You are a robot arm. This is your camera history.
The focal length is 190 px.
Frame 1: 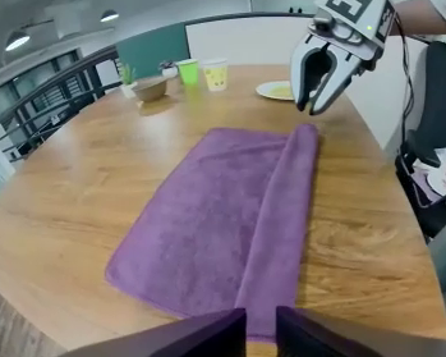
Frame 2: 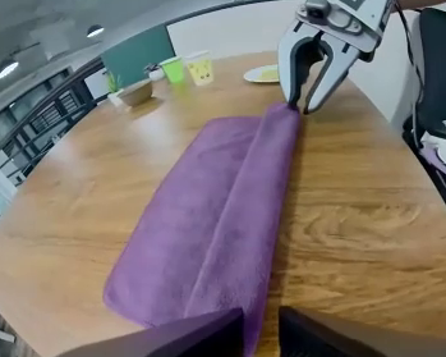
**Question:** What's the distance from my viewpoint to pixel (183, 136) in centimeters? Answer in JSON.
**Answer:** {"result_cm": 32.1}

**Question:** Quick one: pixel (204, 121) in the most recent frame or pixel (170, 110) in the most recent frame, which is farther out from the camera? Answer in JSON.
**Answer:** {"result": "pixel (170, 110) in the most recent frame"}

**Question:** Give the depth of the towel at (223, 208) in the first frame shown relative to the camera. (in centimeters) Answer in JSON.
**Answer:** {"result_cm": 21.8}

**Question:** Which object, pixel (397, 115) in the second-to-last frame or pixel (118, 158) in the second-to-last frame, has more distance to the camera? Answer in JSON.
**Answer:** {"result": "pixel (397, 115) in the second-to-last frame"}

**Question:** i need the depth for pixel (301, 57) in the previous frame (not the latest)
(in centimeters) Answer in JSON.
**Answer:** {"result_cm": 25.7}

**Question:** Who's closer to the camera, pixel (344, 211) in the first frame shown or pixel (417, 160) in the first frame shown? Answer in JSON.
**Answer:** {"result": "pixel (344, 211) in the first frame shown"}

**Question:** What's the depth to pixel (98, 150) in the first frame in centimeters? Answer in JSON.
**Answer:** {"result_cm": 41.5}

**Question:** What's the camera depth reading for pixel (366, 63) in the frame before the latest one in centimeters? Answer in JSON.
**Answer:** {"result_cm": 20.8}

